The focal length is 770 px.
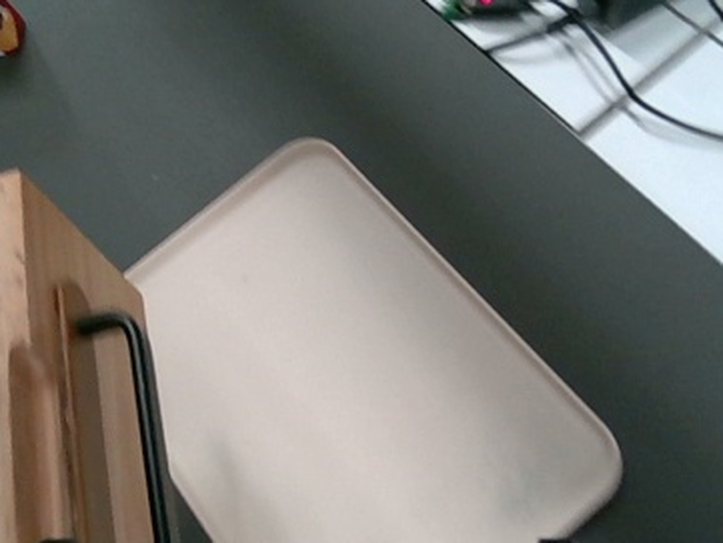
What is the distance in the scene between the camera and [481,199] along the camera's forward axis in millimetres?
638

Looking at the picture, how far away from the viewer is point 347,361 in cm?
60.1

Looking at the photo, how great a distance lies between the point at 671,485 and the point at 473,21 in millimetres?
432

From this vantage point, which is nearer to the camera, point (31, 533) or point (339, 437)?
point (31, 533)

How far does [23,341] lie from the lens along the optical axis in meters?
0.250

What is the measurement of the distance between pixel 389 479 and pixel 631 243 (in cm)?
26.1

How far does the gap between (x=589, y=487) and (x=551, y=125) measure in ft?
0.979

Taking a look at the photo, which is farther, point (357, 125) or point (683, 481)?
point (357, 125)

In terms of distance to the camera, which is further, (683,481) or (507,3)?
(507,3)

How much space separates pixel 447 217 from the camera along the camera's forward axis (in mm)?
636

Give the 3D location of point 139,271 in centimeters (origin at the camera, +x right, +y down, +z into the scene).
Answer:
(-19.1, 0.0, 66.0)

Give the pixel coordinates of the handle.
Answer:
(155, 509)

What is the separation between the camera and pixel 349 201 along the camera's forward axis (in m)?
0.656

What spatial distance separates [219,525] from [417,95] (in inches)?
15.64

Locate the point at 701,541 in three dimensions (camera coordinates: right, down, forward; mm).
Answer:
(228, 182, 514)

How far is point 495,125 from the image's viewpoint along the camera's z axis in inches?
26.13

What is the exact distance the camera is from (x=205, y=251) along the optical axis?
2.159 feet

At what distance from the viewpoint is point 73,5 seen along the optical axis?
79.7 cm
